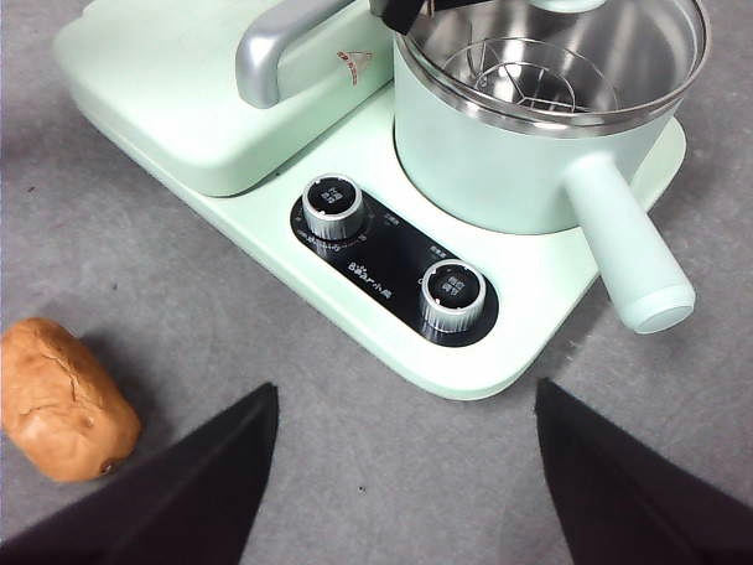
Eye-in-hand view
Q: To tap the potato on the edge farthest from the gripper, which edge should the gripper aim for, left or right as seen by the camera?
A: left
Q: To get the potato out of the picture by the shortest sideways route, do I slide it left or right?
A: left
